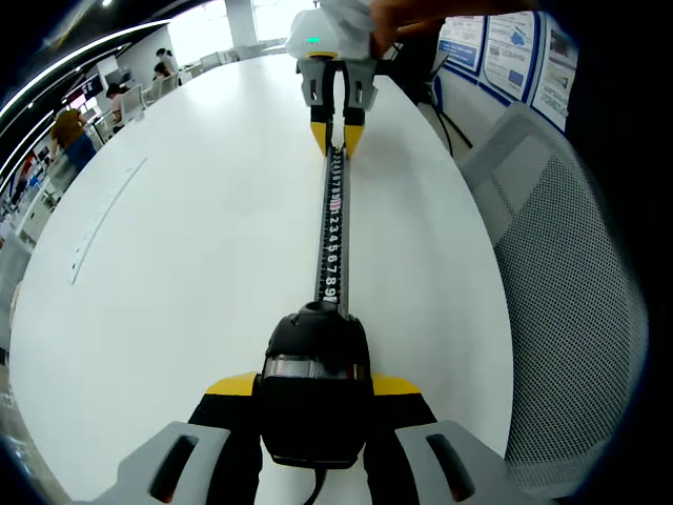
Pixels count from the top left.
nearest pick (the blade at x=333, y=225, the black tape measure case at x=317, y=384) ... the black tape measure case
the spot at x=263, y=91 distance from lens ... 456 millimetres
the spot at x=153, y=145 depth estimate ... 355 millimetres
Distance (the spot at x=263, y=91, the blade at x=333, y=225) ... 540 millimetres
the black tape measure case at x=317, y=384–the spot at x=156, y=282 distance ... 206 millimetres
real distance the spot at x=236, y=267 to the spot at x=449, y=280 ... 193 millimetres
